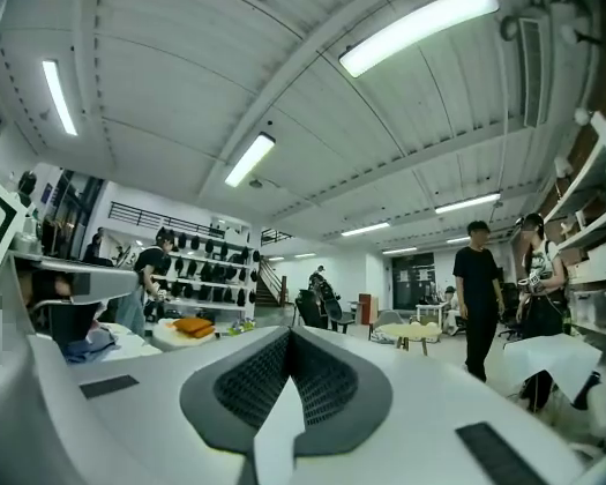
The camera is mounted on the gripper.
[request] Is the point at [333, 97] more distant from the camera than 64 centimeters? Yes or no?
[reply] Yes.
[request] Is it the case that the point at [396, 216] lies farther from the camera than the point at [194, 336]? Yes or no?
[reply] Yes.
[request] Estimate the extra distance from the camera to the point at [291, 183] compared with the point at [403, 141]. I need it in cm.
[reply] 114 centimeters.
[request] Estimate how far the point at [396, 216] lies from the point at [403, 141] in the physical scene. I need it in cm.
[reply] 239 centimeters.
[request] What distance is the point at [329, 149] from the camera at, in cm?
[reply] 225 centimeters.
[request] Is the point at [360, 165] out past 380 centimeters from the camera? Yes or no?
[reply] No.
